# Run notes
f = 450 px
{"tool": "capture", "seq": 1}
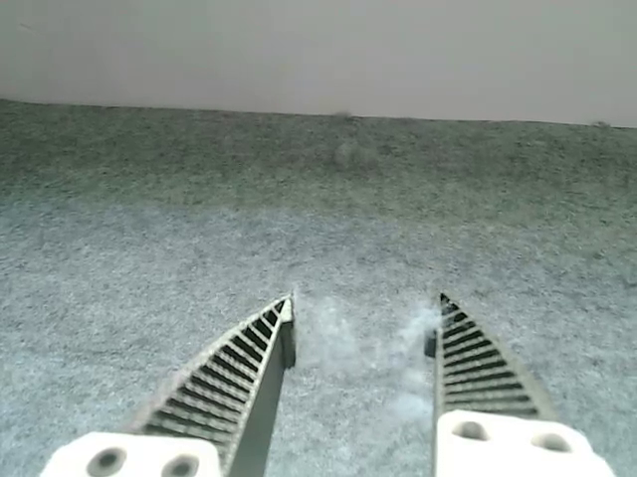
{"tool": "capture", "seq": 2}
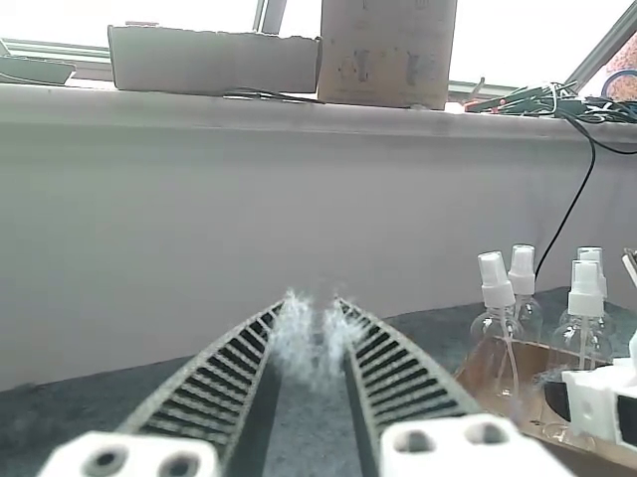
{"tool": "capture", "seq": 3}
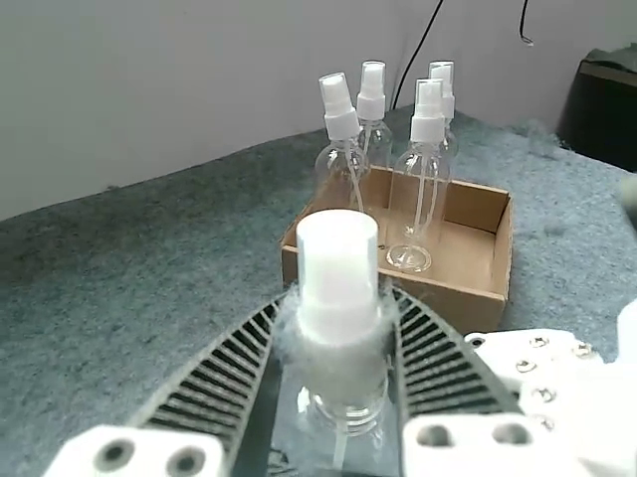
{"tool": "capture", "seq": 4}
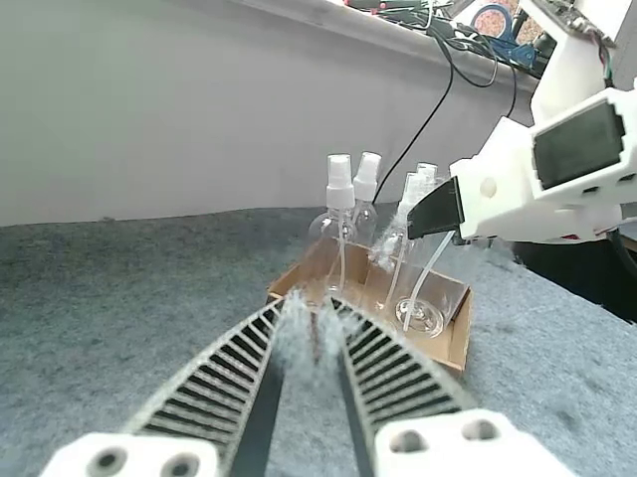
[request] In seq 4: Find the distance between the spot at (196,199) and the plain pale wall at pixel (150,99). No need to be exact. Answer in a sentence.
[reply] The vector from the spot at (196,199) to the plain pale wall at pixel (150,99) has a length of 126 mm.
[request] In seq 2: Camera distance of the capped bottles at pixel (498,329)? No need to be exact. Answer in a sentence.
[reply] The estimated depth of the capped bottles at pixel (498,329) from the camera is 348 mm.
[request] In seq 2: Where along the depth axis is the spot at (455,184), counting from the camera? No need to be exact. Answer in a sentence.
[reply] The estimated depth of the spot at (455,184) from the camera is 586 mm.
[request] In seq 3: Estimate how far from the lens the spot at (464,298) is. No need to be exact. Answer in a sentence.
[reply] The scene depth at the spot at (464,298) is 284 mm.
